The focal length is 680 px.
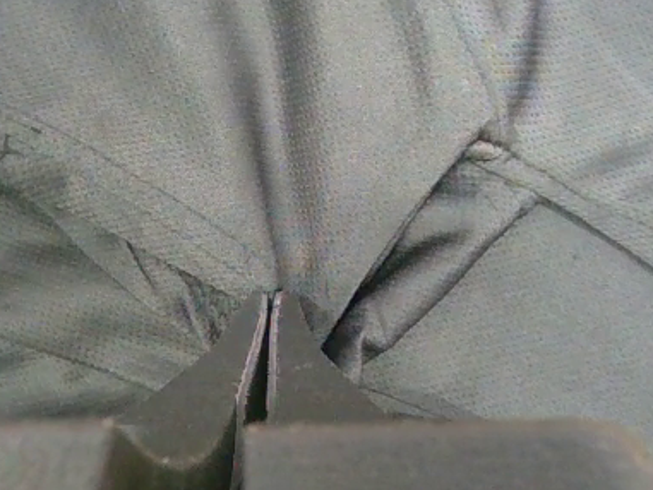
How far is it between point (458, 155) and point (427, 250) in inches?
1.01

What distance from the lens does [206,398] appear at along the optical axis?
0.089 meters

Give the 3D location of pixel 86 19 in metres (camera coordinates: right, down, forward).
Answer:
(-0.063, -0.059, 0.170)

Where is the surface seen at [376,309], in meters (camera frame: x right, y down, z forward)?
(0.011, 0.015, 0.158)

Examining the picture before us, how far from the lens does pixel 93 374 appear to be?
0.561ft

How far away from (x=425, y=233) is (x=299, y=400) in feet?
0.281

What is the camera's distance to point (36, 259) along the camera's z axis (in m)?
0.174

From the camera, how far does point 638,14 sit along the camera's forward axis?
16.9cm

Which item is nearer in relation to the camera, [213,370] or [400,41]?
[213,370]

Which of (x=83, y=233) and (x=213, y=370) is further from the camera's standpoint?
(x=83, y=233)

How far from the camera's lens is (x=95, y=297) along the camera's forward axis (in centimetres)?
17.3

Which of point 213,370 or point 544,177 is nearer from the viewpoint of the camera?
point 213,370

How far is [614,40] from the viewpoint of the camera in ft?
0.558

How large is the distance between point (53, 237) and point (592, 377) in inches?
5.42

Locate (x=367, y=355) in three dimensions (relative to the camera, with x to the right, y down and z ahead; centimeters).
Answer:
(0.9, 2.6, 16.0)

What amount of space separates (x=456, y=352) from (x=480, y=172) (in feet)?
0.147

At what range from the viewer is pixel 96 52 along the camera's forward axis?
0.170 m

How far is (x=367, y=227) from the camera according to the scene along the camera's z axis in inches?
6.56

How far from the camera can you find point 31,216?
0.568 feet

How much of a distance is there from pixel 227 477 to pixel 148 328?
0.110 metres

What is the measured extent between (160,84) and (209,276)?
0.050m
